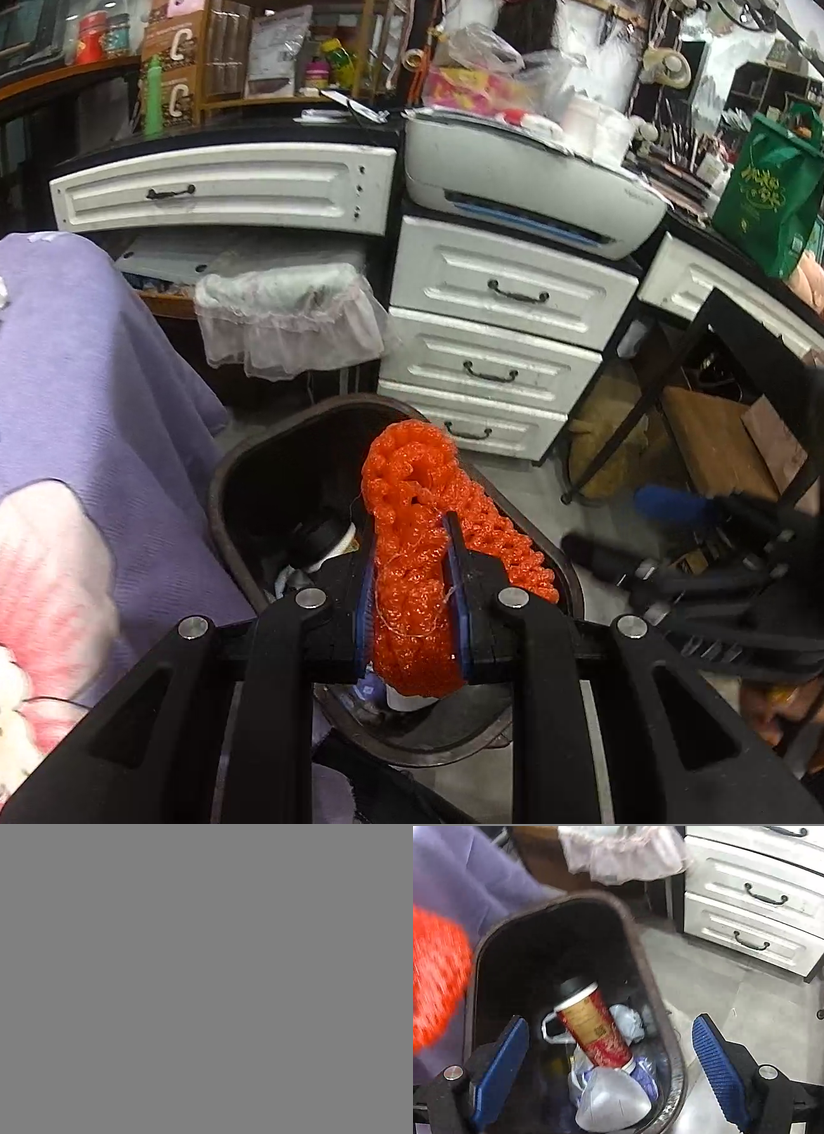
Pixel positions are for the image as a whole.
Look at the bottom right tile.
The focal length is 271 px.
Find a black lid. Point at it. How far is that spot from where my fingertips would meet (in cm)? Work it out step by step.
Where the fingertips would meet: pixel (612, 1021), depth: about 12.9 cm
Black lid: pixel (575, 986), depth: about 40.2 cm
Ahead = object depth - fingertip depth = 40.2 - 12.9 = 27.3 cm
Right of the fingertips: about -5.3 cm
Down from the fingertips: about 2.2 cm
Straight-line distance = sqrt(ahead^2 + right^2 + down^2) = sqrt(27.3^2 + (-5.3)^2 + 2.2^2) = 27.9 cm
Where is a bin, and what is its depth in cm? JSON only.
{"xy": [654, 989], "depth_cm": 24.6}
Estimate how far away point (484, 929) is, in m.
0.36
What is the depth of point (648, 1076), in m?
0.42
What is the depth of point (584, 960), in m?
0.43
